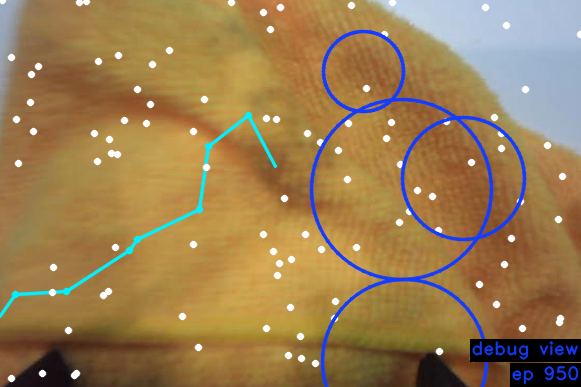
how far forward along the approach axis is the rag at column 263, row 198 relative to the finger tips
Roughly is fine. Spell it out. Three centimetres.
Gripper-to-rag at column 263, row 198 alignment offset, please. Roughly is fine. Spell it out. Zero centimetres to the right; two centimetres up.
